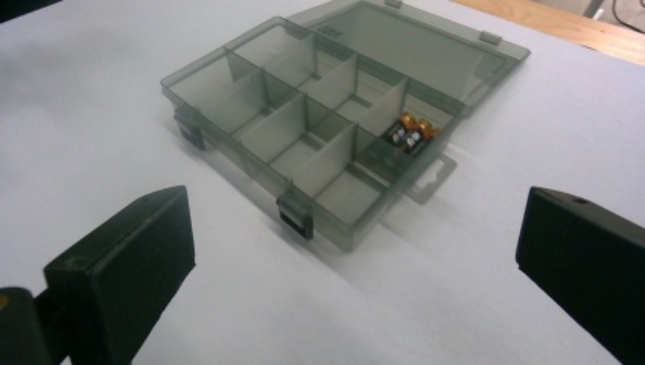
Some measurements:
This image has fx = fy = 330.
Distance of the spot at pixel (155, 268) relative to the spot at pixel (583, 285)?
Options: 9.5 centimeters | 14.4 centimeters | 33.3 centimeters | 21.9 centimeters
9.5 centimeters
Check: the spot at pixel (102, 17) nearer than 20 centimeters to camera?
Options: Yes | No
No
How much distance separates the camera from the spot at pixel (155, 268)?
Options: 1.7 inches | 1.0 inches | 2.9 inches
2.9 inches
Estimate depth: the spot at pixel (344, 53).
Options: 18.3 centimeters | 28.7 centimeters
28.7 centimeters
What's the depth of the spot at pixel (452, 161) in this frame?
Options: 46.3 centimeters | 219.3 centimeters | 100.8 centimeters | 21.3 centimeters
21.3 centimeters
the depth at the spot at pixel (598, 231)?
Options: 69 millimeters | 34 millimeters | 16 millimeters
69 millimeters
